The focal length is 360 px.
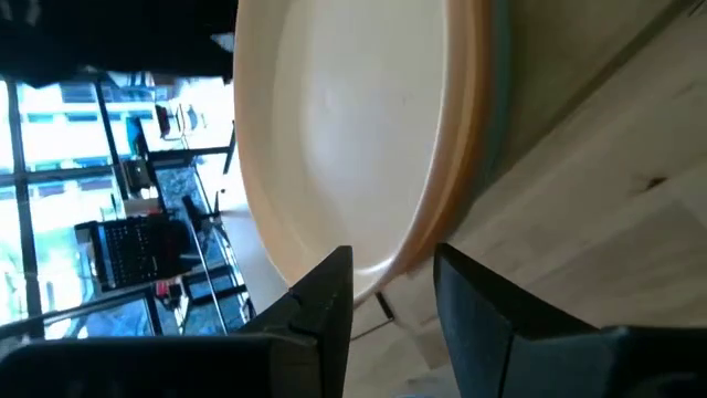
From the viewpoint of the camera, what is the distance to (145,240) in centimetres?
253.9

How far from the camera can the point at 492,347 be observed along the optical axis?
2.68 inches

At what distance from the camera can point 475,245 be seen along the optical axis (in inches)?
12.70

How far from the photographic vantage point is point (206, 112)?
3910 millimetres

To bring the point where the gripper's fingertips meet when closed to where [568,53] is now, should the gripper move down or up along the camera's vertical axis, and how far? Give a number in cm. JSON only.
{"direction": "up", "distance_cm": 6.2}

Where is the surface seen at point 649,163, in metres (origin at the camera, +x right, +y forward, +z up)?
(0.173, 0.212, 0.022)

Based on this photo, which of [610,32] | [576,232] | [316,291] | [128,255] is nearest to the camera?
[316,291]

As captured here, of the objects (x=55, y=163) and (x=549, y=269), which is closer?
(x=549, y=269)

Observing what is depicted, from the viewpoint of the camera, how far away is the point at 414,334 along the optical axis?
41.1 cm

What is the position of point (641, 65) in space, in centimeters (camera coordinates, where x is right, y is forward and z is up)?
(16.4, 20.8, 7.8)

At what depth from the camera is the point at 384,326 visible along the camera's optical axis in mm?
454

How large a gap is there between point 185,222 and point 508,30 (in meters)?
3.070

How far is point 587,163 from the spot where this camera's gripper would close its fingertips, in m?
0.196

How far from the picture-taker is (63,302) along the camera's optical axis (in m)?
3.256

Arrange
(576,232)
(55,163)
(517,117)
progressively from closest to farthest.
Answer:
(517,117) → (576,232) → (55,163)

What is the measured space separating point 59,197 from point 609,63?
14.985 feet

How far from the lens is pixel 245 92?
0.235 meters

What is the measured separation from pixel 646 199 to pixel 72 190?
4532 mm

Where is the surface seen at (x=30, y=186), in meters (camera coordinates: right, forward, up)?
(-3.212, 3.439, 0.126)

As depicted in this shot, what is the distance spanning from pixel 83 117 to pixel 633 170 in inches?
194.50

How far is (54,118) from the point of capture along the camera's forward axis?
375.0 cm

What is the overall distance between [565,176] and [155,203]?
10.442 feet

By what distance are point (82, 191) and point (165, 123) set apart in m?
1.094

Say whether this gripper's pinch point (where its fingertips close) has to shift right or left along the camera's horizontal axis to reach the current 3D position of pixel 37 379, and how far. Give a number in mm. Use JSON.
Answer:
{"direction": "left", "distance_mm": 43}

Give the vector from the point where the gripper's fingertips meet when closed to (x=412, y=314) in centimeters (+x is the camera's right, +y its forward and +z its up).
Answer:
(4.9, 29.9, -11.3)

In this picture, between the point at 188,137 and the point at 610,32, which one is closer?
the point at 610,32

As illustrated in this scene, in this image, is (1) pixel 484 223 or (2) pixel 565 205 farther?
(1) pixel 484 223
